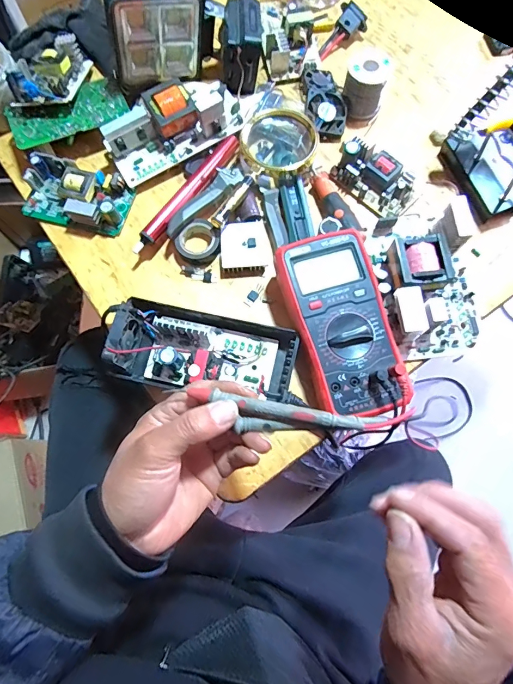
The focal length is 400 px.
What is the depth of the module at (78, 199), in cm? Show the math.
Edge pixels: (22, 174), (132, 203)
True size across the line of sight ≈ 13.3 cm
Size in pixels = √((132 - 22)² + (203 - 174)²) = 114 px
Depth = focal length · true size / size in pixels = 400 · 13.3 / 114 = 46.7 cm
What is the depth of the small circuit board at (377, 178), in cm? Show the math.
Edge pixels: (340, 150), (408, 201)
True size across the line of sight ≈ 9.8 cm
Size in pixels = √((408 - 340)² + (201 - 150)²) = 85 px
Depth = focal length · true size / size in pixels = 400 · 9.8 / 85 = 46.1 cm
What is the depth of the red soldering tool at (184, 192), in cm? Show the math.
Edge pixels: (237, 137), (135, 253)
True size across the line of sight ≈ 17.8 cm
Size in pixels = √((237 - 135)² + (253 - 137)²) = 154 px
Depth = focal length · true size / size in pixels = 400 · 17.8 / 154 = 46.2 cm
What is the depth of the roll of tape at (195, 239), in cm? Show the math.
Edge pixels: (173, 242), (220, 242)
True size across the line of sight ≈ 5.3 cm
Size in pixels = 220 - 173 = 47 px
Depth = focal length · true size / size in pixels = 400 · 5.3 / 47 = 45.1 cm
